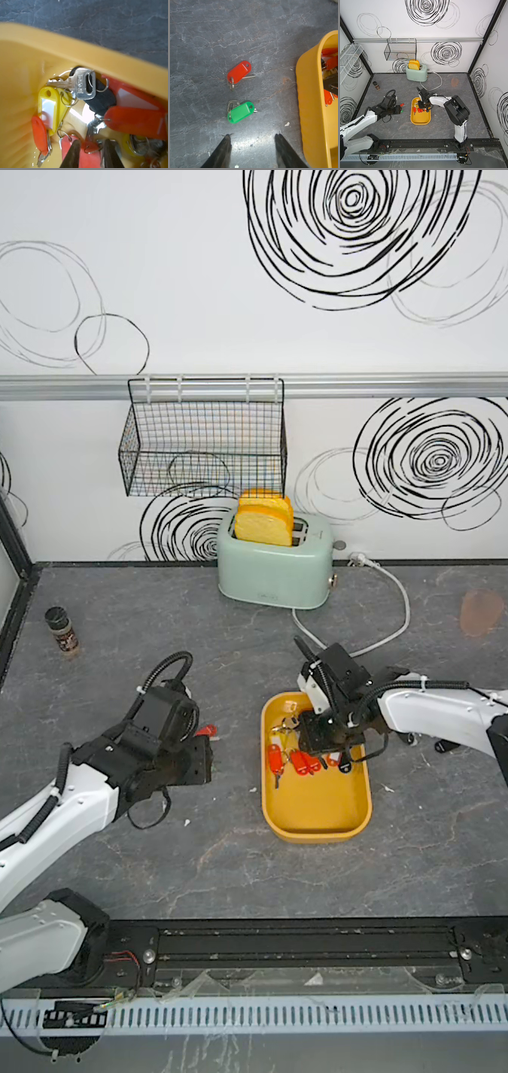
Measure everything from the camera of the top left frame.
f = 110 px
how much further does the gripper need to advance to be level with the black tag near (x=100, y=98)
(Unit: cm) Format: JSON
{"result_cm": 0.9}

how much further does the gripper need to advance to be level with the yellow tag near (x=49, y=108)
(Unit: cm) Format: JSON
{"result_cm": 2.0}

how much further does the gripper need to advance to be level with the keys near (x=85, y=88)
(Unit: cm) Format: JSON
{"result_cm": 1.5}

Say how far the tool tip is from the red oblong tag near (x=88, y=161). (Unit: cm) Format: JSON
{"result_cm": 2.0}

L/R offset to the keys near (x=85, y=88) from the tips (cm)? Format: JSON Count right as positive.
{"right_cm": -0.6}

